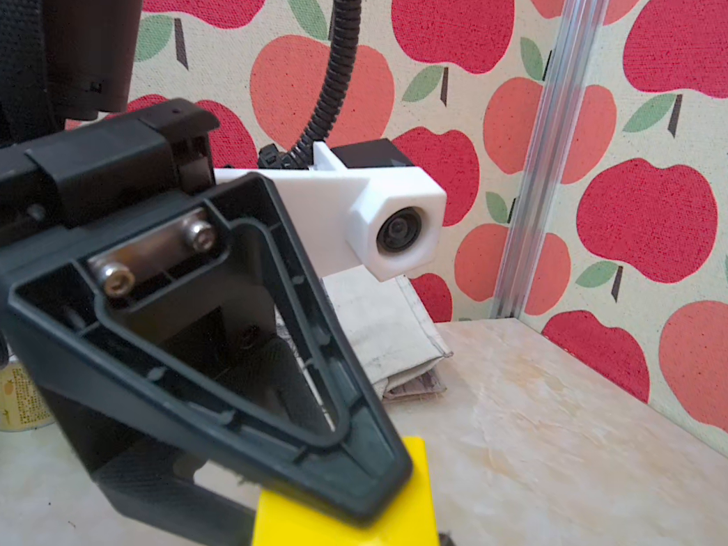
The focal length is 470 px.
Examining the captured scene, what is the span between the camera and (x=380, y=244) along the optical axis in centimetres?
15.7

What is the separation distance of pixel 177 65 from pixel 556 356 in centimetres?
59.3

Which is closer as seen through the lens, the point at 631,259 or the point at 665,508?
the point at 665,508

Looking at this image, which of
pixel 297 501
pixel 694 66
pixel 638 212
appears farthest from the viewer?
pixel 638 212

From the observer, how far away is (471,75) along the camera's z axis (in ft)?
2.19

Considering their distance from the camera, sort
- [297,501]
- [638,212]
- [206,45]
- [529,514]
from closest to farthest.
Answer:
1. [297,501]
2. [529,514]
3. [206,45]
4. [638,212]

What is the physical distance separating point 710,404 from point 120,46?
0.66m

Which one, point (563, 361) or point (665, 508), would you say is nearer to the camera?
point (665, 508)

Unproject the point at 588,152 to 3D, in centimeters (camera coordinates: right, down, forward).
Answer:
(31.4, -15.6, 68.7)

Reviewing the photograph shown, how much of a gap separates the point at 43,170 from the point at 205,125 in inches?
1.45

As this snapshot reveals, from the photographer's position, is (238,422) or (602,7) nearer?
(238,422)

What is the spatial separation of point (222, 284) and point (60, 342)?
36 millimetres

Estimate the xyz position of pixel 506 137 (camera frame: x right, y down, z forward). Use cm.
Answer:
(21.0, -18.6, 72.1)

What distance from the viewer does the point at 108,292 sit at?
3.56 inches

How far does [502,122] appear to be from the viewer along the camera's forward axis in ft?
2.34

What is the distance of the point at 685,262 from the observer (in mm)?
579

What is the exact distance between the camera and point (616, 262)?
653 millimetres

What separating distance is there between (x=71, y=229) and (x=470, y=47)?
65.3cm

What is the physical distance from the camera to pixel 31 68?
0.12 meters

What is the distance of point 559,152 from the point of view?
723 mm

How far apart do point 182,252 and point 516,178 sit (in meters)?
0.72

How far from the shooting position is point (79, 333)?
84 millimetres

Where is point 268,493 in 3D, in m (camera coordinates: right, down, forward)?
(-0.017, 0.036, 0.078)
